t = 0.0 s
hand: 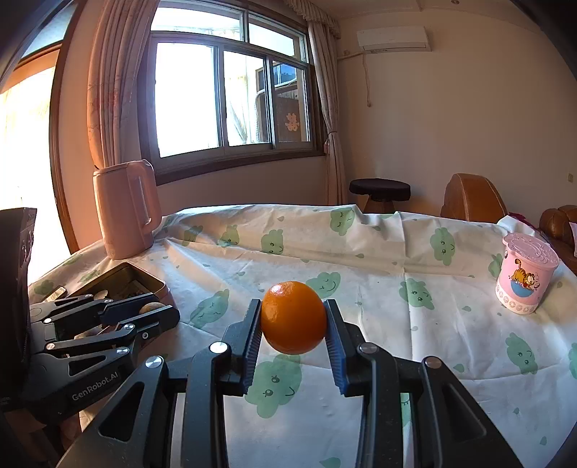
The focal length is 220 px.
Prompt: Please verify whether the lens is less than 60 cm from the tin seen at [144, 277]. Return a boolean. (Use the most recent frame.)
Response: True

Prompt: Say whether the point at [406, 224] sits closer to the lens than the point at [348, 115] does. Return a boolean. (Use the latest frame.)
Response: True

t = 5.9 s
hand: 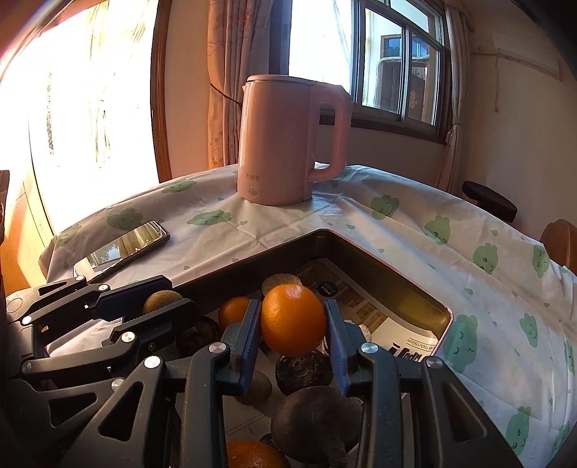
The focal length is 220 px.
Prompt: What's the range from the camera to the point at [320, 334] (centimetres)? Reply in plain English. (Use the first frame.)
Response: It's 10.1 cm away.

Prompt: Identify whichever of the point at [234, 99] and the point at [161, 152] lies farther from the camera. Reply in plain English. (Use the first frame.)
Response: The point at [234, 99] is further away.

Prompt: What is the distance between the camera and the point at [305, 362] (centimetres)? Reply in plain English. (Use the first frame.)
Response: Approximately 17.9 cm.

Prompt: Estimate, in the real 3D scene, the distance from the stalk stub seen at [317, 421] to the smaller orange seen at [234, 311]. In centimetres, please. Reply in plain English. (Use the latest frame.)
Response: Estimated: 9.4 cm.

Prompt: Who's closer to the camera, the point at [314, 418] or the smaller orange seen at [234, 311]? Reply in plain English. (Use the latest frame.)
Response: It looks like the point at [314, 418] is nearer.

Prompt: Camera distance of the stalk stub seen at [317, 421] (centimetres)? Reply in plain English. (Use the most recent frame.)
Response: Around 7.5 cm.

